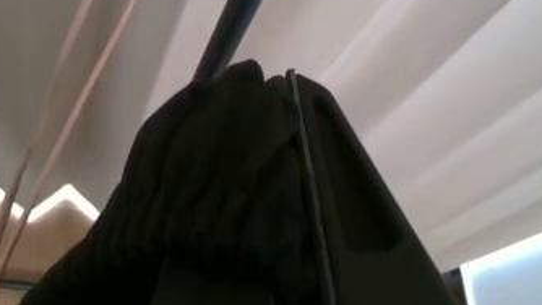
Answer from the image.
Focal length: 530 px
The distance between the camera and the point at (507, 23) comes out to 70.0 cm.
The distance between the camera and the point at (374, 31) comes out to 72.9 cm.
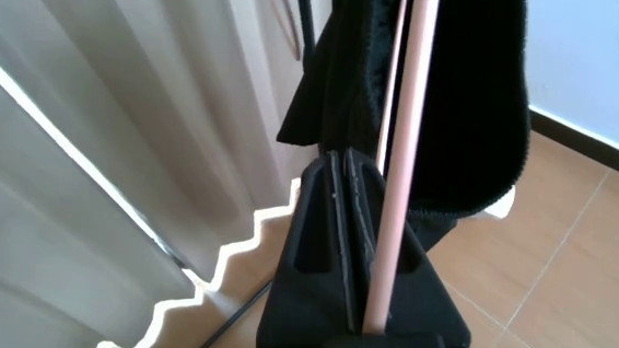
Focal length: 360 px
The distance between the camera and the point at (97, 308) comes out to 94.0 cm.
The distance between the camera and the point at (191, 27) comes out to 72.7 cm.
